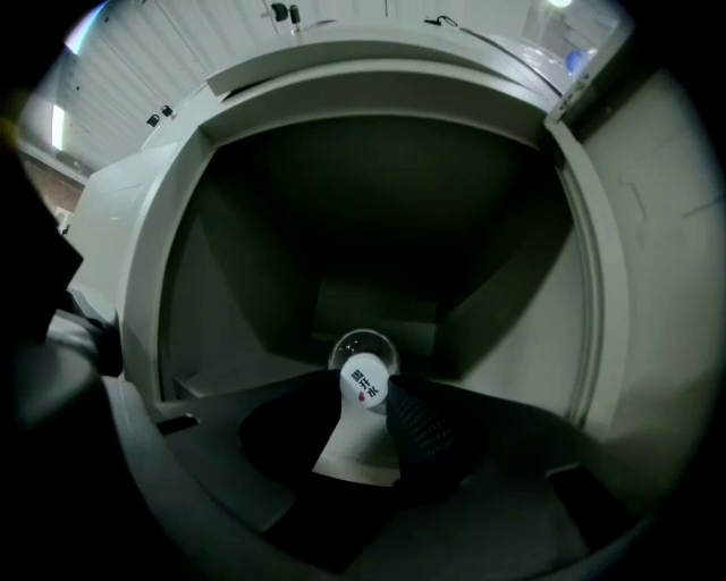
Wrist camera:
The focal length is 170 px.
Does the bottle at (361, 362) lie beyond 4.3 cm of the camera? (yes/no)
Yes.
Does the open locker at (499, 296) lie beyond 11 cm of the camera? (yes/no)
Yes.
Does the spot at pixel (475, 346) lie beyond 40 cm of the camera? (yes/no)
No.
Does the spot at pixel (437, 378) lie beyond 55 cm of the camera? (yes/no)
No.
Does the spot at pixel (258, 291) lie beyond 18 cm of the camera? (yes/no)
Yes.
Does the spot at pixel (478, 144) lie beyond 5 cm of the camera? (yes/no)
Yes.
Find the distance between the spot at pixel (479, 146) and the camera. In centimeters, please. Use a full sentence.
The picture puts the spot at pixel (479, 146) at a depth of 10 cm.
